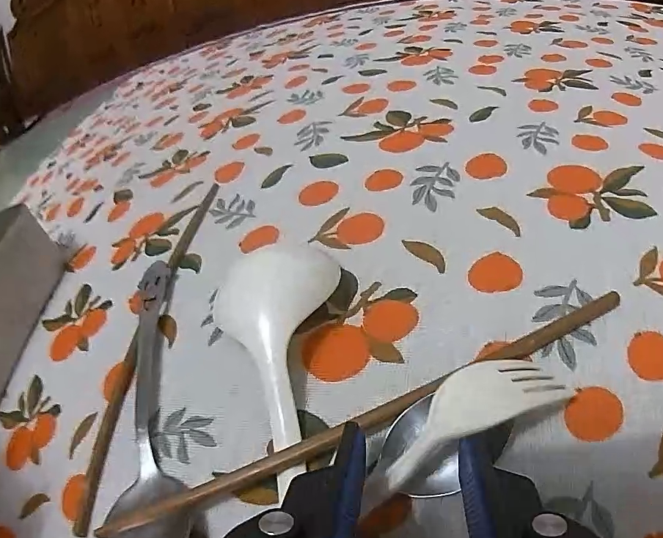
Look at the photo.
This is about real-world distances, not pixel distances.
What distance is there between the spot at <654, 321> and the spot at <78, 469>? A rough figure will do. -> 24 cm
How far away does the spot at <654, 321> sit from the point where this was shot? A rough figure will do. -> 13 cm
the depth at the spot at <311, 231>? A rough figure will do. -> 22 cm
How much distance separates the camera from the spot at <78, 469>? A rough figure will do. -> 16 cm
